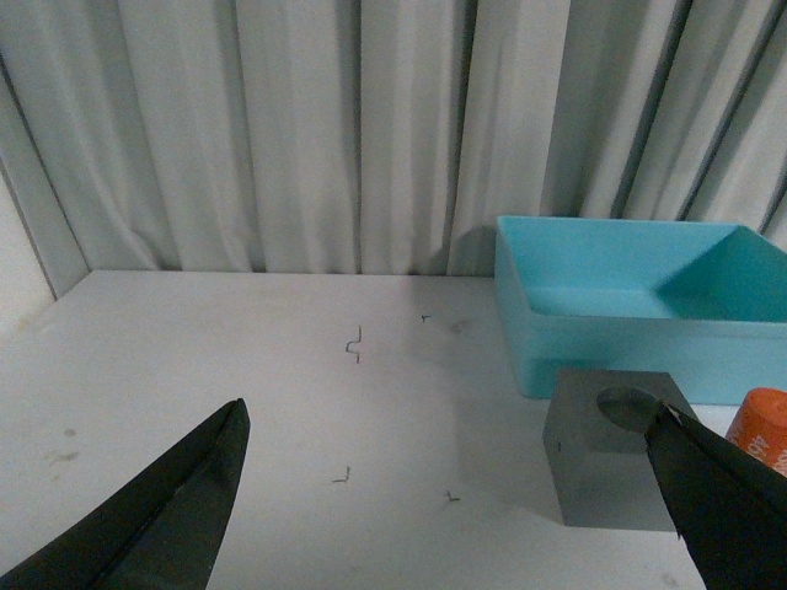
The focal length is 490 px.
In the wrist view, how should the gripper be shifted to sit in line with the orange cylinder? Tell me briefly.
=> Go 10.2 inches to the right and 7.4 inches down.
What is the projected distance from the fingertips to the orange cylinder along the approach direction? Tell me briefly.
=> That'd be 7.2 inches.
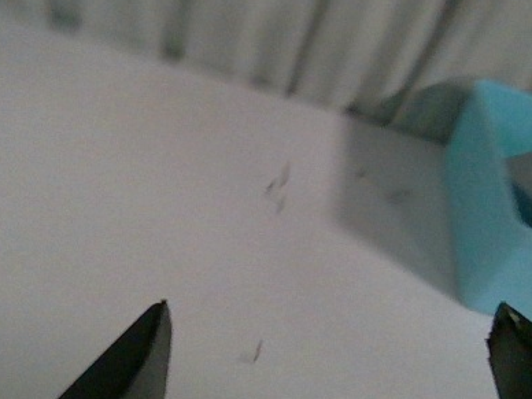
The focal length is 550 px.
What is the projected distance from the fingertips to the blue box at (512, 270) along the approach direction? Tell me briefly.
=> That'd be 9.9 inches.
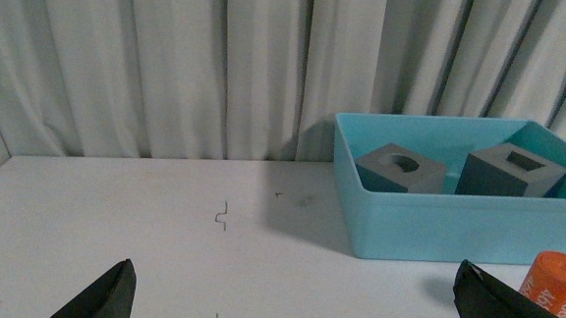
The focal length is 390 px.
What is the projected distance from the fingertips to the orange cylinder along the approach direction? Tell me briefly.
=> That'd be 7.3 inches.
